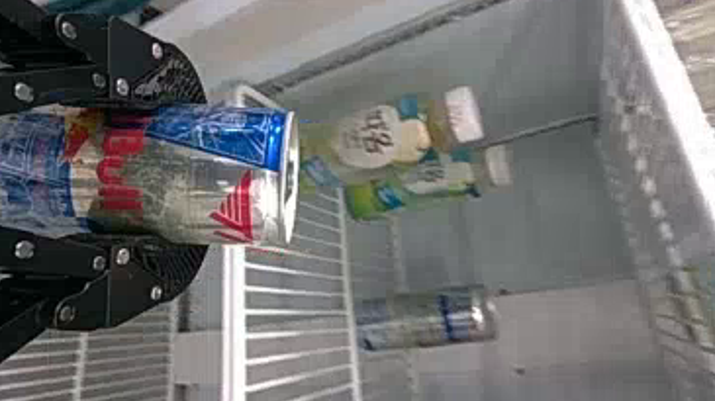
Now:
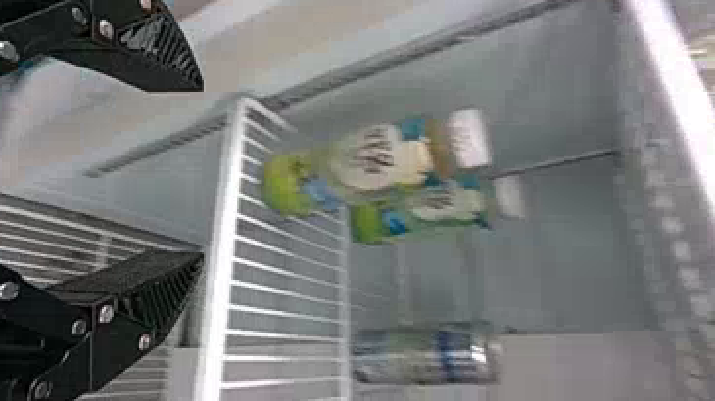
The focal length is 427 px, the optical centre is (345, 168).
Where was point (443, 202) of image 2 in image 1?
[437, 175]
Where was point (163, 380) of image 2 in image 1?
[167, 364]
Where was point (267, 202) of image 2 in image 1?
hidden
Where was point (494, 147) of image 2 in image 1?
[484, 120]
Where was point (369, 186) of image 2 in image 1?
[369, 165]
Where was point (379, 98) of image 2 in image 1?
[371, 79]
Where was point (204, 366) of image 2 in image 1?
[228, 345]
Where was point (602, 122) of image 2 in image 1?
[581, 90]
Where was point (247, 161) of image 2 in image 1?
hidden
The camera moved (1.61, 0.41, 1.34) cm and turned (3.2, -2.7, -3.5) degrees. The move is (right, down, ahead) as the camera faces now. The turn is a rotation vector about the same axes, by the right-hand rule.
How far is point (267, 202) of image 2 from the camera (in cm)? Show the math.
Match in image 1: hidden, so can't triangulate
Estimated depth ≈ 35.1 cm
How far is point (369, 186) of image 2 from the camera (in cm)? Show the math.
Match in image 1: (369, 165)
Lens distortion: small
With the camera's turn undone = (369, 165) rotated by (-3.2, 2.7, 3.5) degrees = (389, 191)
Shift in x = 389 - 369 = 20 px
Pixels from centre = 389 - 345 = 44 px
Depth = (focal length · move right - pixels from centre · move ahead) / shift = (427 · 1.61 - 44 · 1.34) / 20 = (687.47 - 58.96) / 20 = 628.51 / 20 = 31.4 cm
